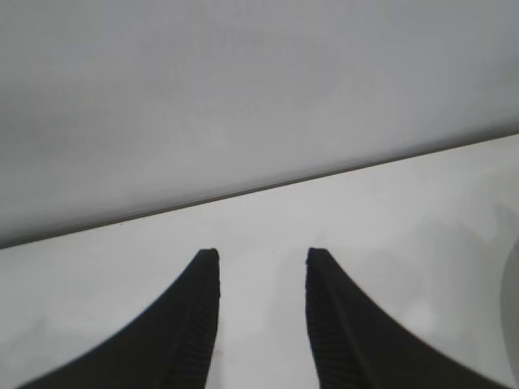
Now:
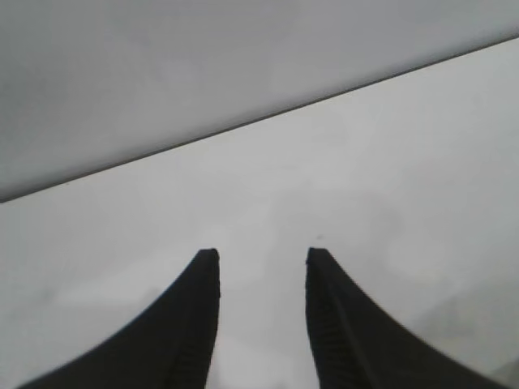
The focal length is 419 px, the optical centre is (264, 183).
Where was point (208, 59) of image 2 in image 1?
[276, 118]
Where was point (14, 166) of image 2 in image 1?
[70, 207]
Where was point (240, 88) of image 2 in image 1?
[300, 149]
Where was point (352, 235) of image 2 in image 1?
[408, 316]
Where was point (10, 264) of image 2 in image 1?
[51, 310]
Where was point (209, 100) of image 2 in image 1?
[269, 158]
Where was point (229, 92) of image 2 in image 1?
[289, 152]
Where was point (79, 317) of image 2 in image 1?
hidden
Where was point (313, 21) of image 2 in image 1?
[383, 90]
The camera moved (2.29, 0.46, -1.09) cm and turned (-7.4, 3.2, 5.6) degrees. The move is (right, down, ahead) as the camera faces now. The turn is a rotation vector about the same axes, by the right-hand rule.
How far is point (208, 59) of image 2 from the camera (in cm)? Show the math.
In image 1: (276, 118)
Lens distortion: small
Without the rotation = (276, 118) rotated by (7.4, -3.2, -5.6) degrees = (243, 61)
Disparity in x = 243 - 208 = 35 px
Pixels from centre = 243 - 264 = -21 px
Depth = (focal length * move right - pixels from centre * move ahead) / disparity = (419 * 2.29 - (-21) * (-1.09)) / 35 = (959.51 - 22.89) / 35 = 936.62 / 35 = 26.8 cm
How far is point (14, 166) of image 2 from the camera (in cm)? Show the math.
In image 1: (70, 207)
Lens distortion: small
Without the rotation = (70, 207) rotated by (7.4, -3.2, -5.6) degrees = (42, 173)
Disparity in x = 42 - 14 = 28 px
Pixels from centre = 42 - 264 = -222 px
Depth = (focal length * move right - pixels from centre * move ahead) / disparity = (419 * 2.29 - (-222) * (-1.09)) / 28 = (959.51 - 241.98) / 28 = 717.53 / 28 = 25.6 cm
